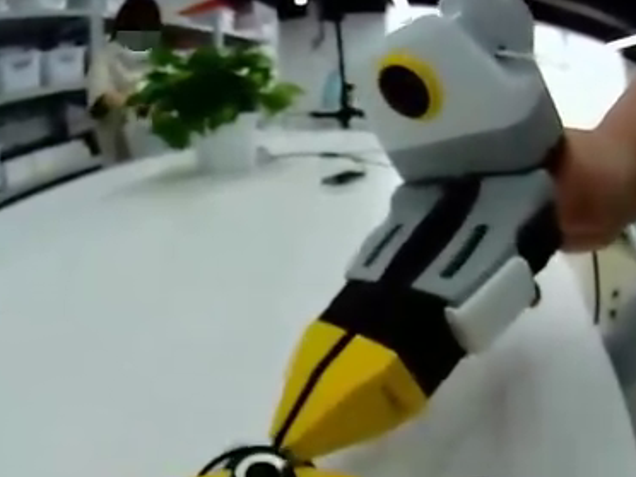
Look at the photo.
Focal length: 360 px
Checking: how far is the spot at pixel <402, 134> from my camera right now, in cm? 15.2 centimetres
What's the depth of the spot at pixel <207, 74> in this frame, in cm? 64.8 centimetres
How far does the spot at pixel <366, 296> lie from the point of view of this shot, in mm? 133 millimetres
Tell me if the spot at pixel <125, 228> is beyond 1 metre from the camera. No
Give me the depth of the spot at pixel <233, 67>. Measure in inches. 26.4 inches
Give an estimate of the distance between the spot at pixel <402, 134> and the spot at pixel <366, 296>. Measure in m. 0.072 metres
